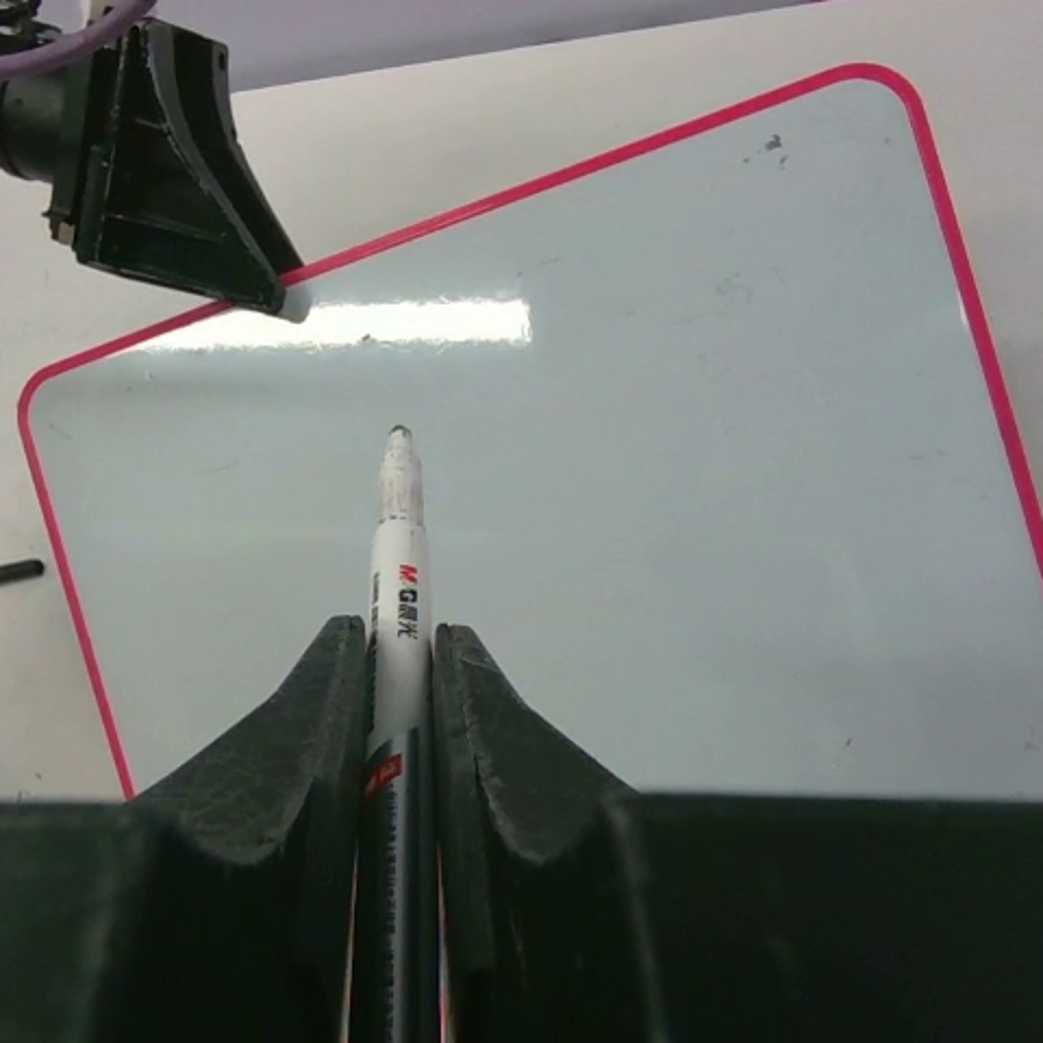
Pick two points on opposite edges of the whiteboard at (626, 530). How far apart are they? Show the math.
Actual size ≈ 43.8 cm
Edge pixels: (93, 686), (1011, 418)
Size in the image = √((1011 − 93)² + (686 − 418)²) = 956 px
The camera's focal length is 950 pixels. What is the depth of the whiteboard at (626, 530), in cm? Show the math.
Distance = focal length × actual size / size in the image = 950 × 43.8 / 956 = 43.5 cm
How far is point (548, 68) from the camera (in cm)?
68.0
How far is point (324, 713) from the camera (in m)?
0.10
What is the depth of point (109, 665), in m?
0.49
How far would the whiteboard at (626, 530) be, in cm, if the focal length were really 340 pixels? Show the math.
Distance = focal length × actual size / size in the image = 340 × 43.8 / 956 = 15.6 cm
